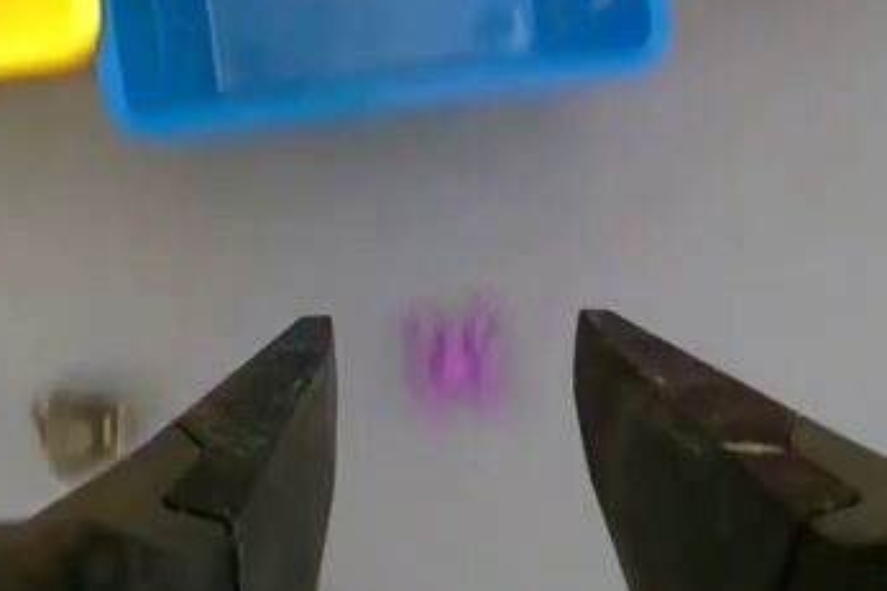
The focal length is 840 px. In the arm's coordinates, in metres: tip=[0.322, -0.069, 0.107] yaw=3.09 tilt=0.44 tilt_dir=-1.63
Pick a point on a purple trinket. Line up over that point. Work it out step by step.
Purple trinket: at (451, 354)
Going straight down, the gripper lands at: (410, 331)
Offset right in the picture ≈ 0.010 m
Offset up in the picture ≈ -0.005 m
Picture right, in the arm's axes = (cos(yaw), sin(yaw)) = (cos(3.09), sin(3.09)) = (-0.999, 0.052)
Picture up, in the arm's axes = (-sin(yaw), cos(yaw)) = (-0.052, -0.999)
Move = offset right × picture right + offset up × picture up = 0.010 × (-0.999, 0.052) + (-0.005) × (-0.052, -0.999) = (-0.010, 0.006) m
Goal = tip + move = (0.322, -0.069) + (-0.010, 0.006) = (0.312, -0.063) m
Length of the move = √((-0.010)² + 0.006²) = 0.012 m
Lined up already (within 0.02 m)? 0.012 < 0.02, so yes
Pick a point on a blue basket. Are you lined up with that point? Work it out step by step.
Blue basket: at (581, 31)
Going straight down, the gripper lands at: (410, 331)
Offset right in the picture ≈ 0.037 m
Offset up in the picture ≈ 0.070 m
Picture right, in the arm's axes = (cos(yaw), sin(yaw)) = (cos(3.09), sin(3.09)) = (-0.999, 0.052)
Picture up, in the arm's axes = (-sin(yaw), cos(yaw)) = (-0.052, -0.999)
Move = offset right × picture right + offset up × picture up = 0.037 × (-0.999, 0.052) + 0.070 × (-0.052, -0.999) = (-0.041, -0.068) m
Goal = tip + move = (0.322, -0.069) + (-0.041, -0.068) = (0.281, -0.137) m
Length of the move = √((-0.041)² + (-0.068)²) = 0.079 m
Lined up (within 0.02 m)? 0.079 ≥ 0.02, so no
